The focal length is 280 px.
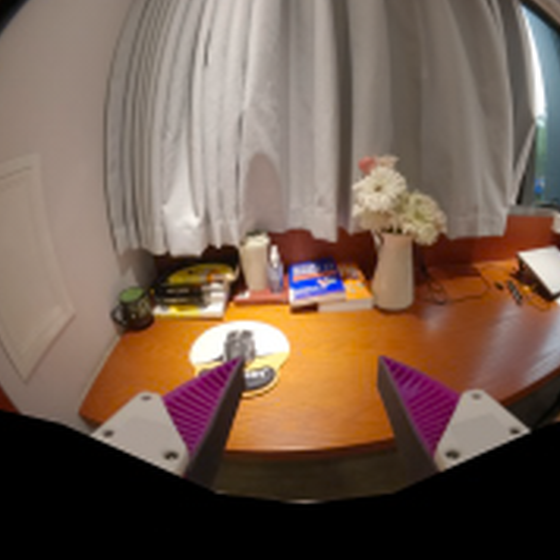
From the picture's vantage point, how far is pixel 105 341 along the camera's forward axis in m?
0.603

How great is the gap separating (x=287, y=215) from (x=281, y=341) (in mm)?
369

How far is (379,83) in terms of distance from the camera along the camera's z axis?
0.539m

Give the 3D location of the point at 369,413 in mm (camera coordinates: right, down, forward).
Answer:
(154, 246, 437)

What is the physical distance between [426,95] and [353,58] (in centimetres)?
25.9

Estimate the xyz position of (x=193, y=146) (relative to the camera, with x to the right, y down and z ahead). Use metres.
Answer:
(-0.206, -0.300, 0.557)

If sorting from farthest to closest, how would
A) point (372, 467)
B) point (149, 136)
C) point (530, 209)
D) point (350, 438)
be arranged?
point (372, 467), point (530, 209), point (149, 136), point (350, 438)

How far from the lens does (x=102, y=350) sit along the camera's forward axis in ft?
1.913

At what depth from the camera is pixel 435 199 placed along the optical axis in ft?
2.301

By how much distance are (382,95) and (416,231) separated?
37.3 cm

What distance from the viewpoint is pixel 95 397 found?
470 mm

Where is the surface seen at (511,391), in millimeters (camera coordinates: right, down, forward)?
(464, 251, 373)

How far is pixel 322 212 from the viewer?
673 millimetres

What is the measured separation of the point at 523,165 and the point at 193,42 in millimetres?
1184

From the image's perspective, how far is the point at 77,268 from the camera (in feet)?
1.671

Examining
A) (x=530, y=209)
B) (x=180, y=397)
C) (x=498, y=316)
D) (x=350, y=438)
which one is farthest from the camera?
(x=530, y=209)

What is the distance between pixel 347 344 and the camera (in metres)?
0.613

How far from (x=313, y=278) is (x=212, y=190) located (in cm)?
37.4

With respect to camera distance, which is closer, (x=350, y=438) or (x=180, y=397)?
(x=180, y=397)

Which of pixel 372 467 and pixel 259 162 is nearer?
pixel 259 162

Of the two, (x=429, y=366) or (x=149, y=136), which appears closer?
(x=429, y=366)

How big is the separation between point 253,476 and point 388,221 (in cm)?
115.7

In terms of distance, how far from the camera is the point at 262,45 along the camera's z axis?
1.583ft
